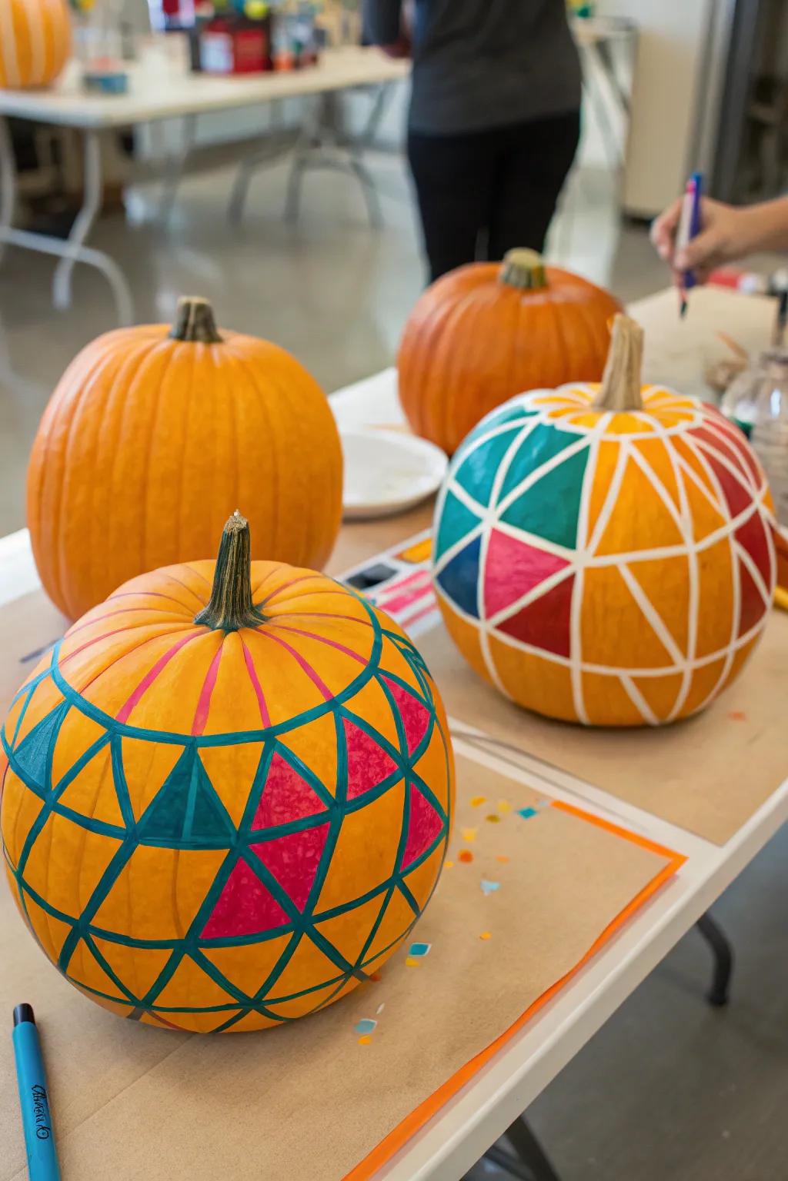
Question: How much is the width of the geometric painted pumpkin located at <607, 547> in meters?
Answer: 0.24 metres

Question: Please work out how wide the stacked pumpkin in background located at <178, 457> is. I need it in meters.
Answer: 0.24 metres

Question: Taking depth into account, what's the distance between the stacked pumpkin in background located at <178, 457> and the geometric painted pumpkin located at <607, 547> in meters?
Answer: 0.33 metres

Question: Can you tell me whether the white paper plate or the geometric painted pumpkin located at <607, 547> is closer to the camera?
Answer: the geometric painted pumpkin

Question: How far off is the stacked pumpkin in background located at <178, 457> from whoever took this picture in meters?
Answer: 1.32 metres

